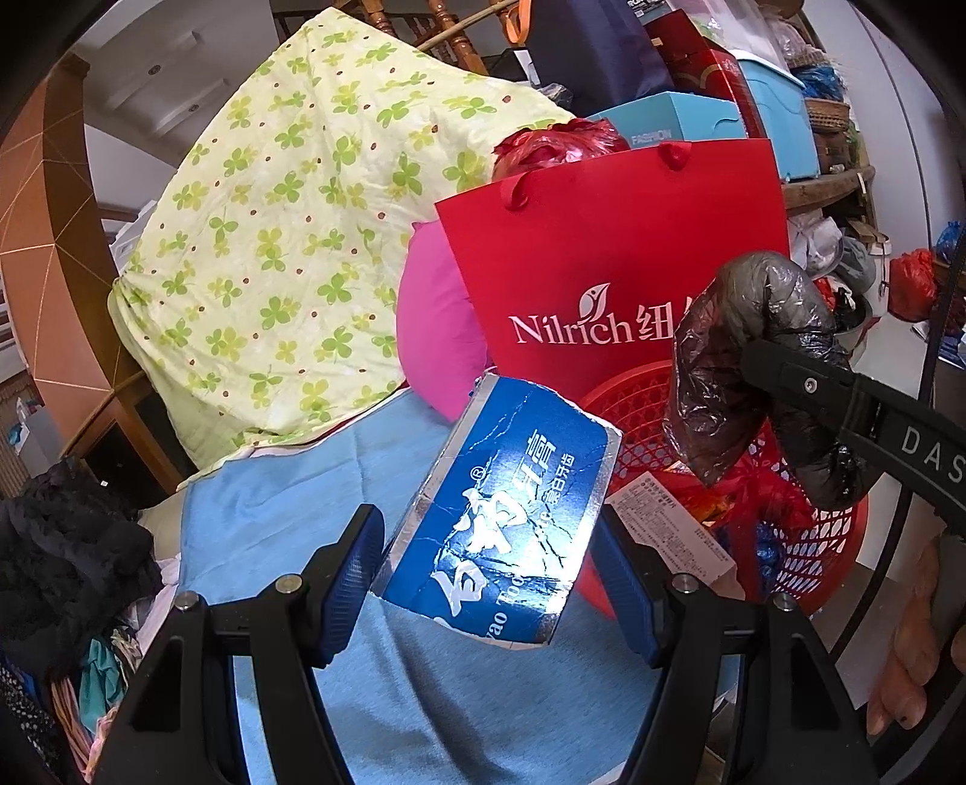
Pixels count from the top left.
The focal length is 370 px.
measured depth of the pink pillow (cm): 55.5
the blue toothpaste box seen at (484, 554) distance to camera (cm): 9.2
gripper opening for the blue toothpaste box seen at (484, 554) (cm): 4.9
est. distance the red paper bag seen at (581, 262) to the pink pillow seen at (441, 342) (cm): 30.7
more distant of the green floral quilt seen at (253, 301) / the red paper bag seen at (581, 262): green floral quilt
